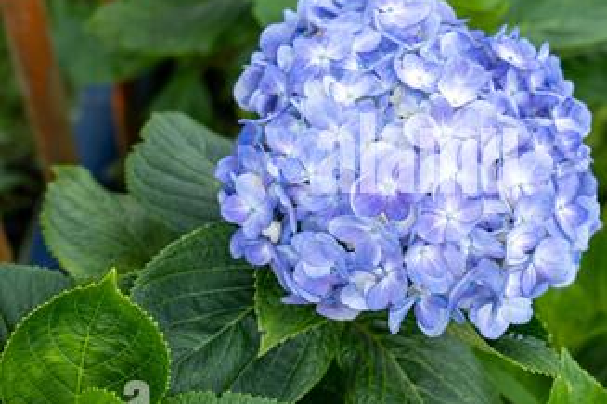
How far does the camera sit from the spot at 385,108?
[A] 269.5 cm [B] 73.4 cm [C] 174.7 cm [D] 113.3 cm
B
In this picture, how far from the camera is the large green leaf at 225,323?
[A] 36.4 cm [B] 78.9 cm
B
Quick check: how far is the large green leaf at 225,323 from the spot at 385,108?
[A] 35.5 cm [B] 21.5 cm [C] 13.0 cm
C
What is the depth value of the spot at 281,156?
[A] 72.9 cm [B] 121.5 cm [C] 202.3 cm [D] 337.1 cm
A
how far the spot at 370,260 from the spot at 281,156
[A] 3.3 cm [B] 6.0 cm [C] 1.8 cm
B
